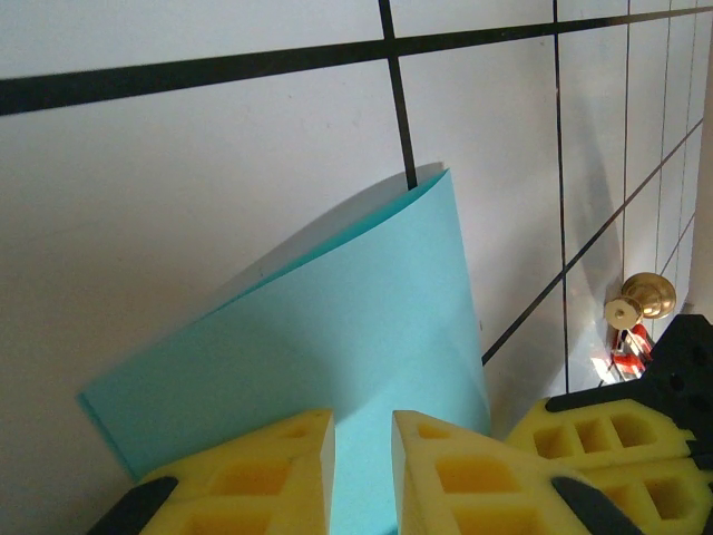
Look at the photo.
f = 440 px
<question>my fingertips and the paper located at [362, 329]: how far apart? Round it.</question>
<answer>0.02 metres</answer>
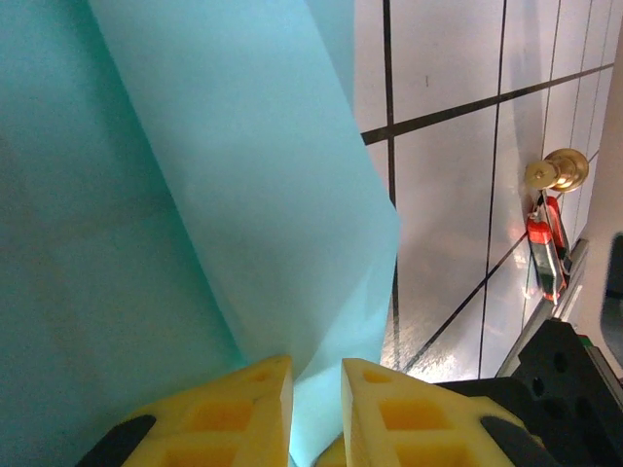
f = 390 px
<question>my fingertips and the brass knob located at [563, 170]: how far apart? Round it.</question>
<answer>0.24 metres</answer>
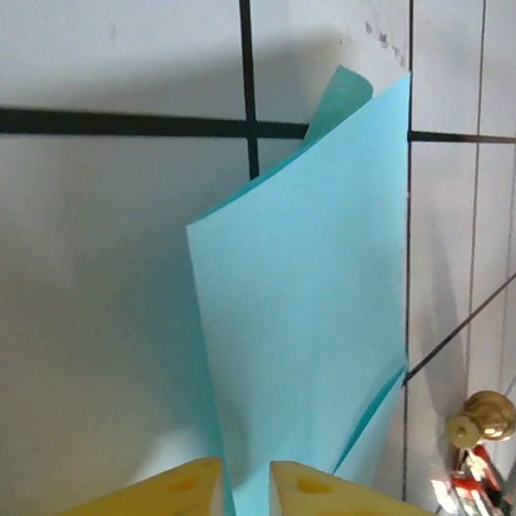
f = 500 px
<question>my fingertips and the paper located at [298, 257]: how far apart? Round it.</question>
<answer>0.06 metres</answer>
